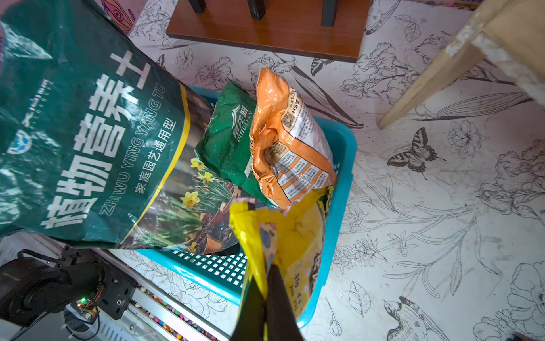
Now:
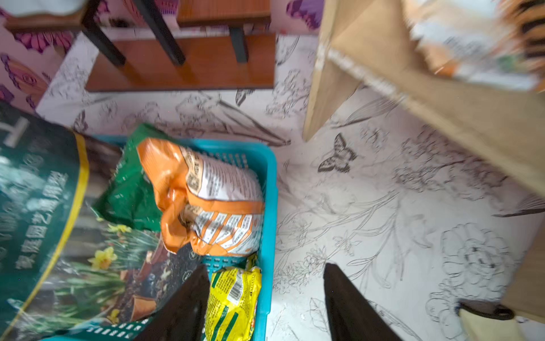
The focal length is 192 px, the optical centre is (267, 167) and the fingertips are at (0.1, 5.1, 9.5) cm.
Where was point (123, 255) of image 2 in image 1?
[204, 200]
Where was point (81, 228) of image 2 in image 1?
[179, 171]
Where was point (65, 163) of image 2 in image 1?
[174, 111]
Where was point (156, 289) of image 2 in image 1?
[223, 234]
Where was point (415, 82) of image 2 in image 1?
out of view
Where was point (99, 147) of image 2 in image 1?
[195, 99]
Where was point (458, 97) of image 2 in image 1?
out of view
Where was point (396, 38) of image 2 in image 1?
out of view
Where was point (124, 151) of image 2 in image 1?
[216, 107]
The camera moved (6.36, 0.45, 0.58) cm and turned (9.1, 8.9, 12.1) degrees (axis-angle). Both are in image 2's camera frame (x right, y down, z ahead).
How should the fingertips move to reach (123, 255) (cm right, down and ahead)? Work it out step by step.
Same point in image 1: (204, 200)
Lens distortion: small
Without the rotation = (204, 200) rotated by (-9.1, -8.9, -12.1) degrees = (178, 253)
Shift in x = 178 - 123 = 55 px
Pixels from centre = 178 - 267 = -89 px
Depth = (focal length * move right - pixels from centre * move ahead) / shift = (192 * 6.36 - (-89) * 0.58) / 55 = (1221.12 - (-51.62)) / 55 = 1272.74 / 55 = 23.1 cm
Right of the camera: about -17.5 cm
Down from the camera: about 9.9 cm
From the fingertips = (right, down, depth) - fingertips = (-17.5, 9.9, 23.1) - (0.1, 5.1, 9.5) = (-17.6, 4.8, 13.6) cm
Would closing now pinch that exact spot? no
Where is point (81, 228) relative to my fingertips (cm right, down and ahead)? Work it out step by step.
Same point in image 1: (179, 171)
Lens distortion: small
Without the rotation = (179, 171) rotated by (-9.1, -8.9, -12.1) degrees = (144, 228)
Shift in x = 144 - 81 = 63 px
Pixels from centre = 144 - 267 = -123 px
Depth = (focal length * move right - pixels from centre * move ahead) / shift = (192 * 6.36 - (-123) * 0.58) / 63 = (1221.12 - (-71.34)) / 63 = 1292.46 / 63 = 20.5 cm
Right of the camera: about -19.9 cm
Down from the camera: about 6.1 cm
From the fingertips = (right, down, depth) - fingertips = (-19.9, 6.1, 20.5) - (0.1, 5.1, 9.5) = (-20.0, 1.0, 11.0) cm
Would closing now pinch that exact spot? no
